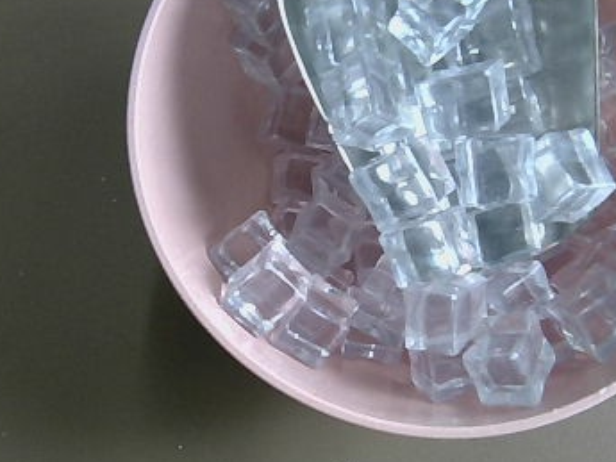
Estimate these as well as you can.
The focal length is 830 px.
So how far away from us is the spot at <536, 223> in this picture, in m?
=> Looks like 0.270 m.
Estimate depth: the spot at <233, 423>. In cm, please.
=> Roughly 33.7 cm.
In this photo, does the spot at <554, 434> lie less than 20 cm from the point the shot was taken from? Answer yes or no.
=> No
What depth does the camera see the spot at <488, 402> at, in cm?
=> Roughly 26.2 cm.
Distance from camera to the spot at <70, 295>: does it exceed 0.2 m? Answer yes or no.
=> Yes
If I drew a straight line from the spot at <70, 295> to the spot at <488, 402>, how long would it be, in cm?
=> I'd say 18.1 cm.
